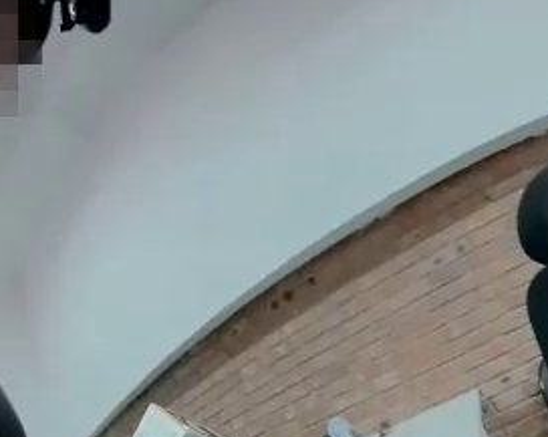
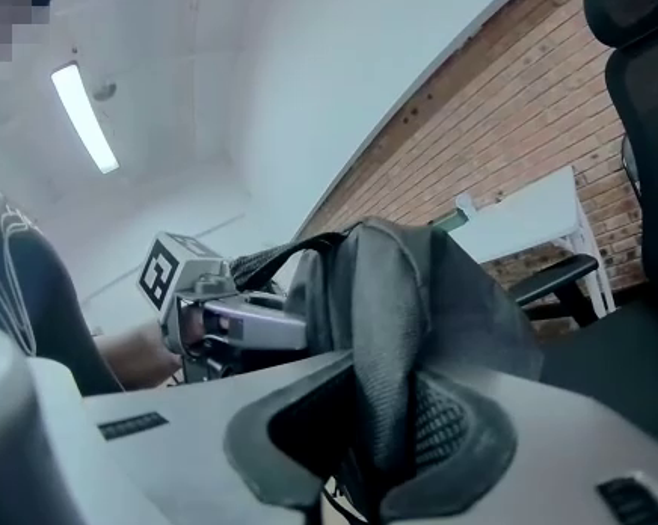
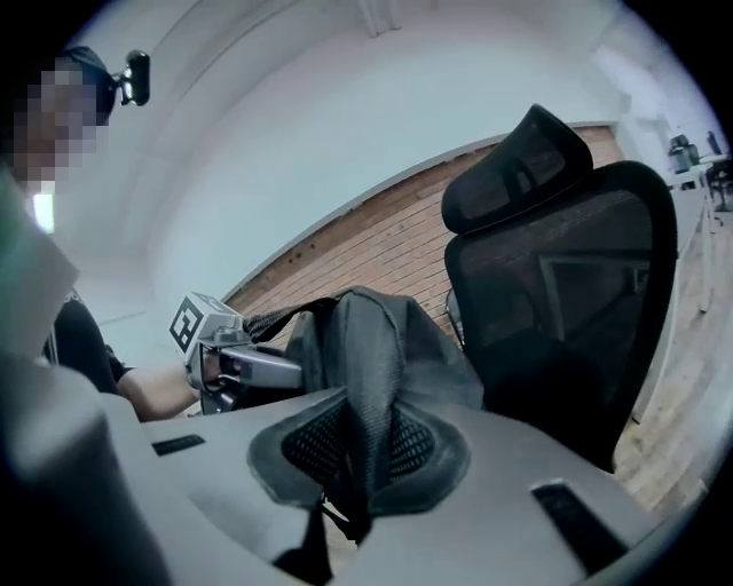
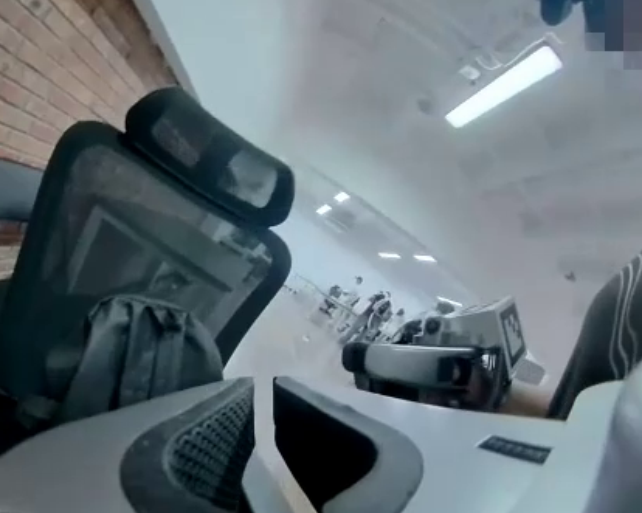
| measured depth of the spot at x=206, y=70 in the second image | 167 cm |
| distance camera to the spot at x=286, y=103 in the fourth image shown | 224 cm |
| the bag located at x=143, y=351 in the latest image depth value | 21 cm |
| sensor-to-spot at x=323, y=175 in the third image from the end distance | 159 cm |
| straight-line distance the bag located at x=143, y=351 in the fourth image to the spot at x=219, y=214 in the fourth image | 29 cm |
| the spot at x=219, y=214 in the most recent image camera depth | 42 cm |
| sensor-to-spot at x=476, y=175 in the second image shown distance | 87 cm |
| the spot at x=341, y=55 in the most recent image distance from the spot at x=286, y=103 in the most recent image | 75 cm |
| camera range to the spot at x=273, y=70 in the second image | 138 cm |
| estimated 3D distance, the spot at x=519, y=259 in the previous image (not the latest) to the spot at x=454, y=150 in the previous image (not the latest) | 79 cm |
